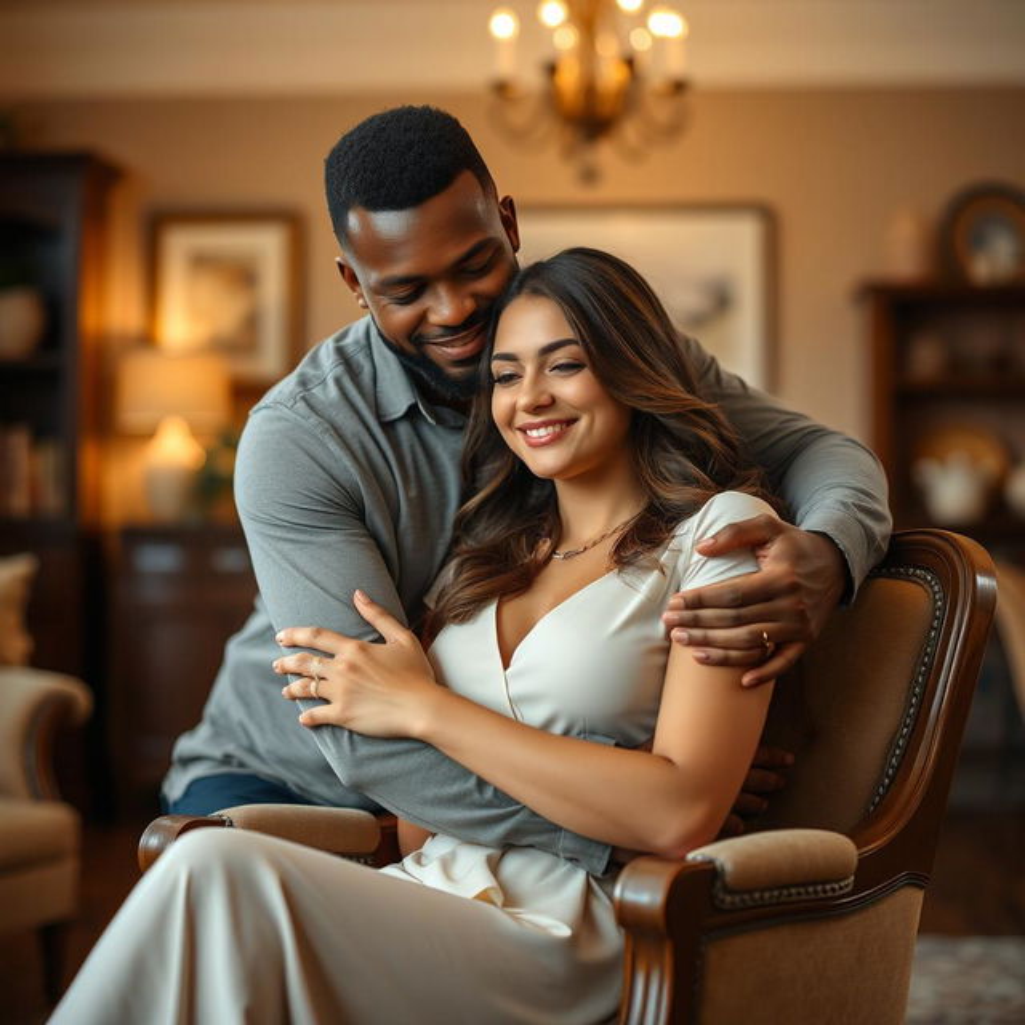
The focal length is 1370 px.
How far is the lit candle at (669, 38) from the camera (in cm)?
466.0
